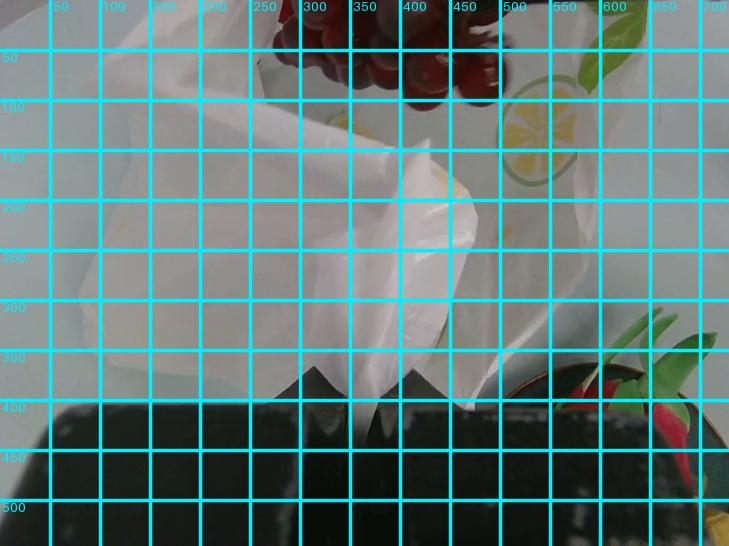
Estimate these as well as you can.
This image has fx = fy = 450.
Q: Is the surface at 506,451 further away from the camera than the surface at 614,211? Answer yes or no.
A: No.
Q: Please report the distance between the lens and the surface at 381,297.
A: About 9.8cm.
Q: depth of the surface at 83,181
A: About 32.5cm.
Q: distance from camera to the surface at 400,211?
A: About 10.5cm.
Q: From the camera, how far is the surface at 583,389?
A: About 28.5cm.
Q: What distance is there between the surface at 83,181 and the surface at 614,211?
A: About 41.9cm.
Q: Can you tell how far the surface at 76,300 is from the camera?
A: About 30.9cm.
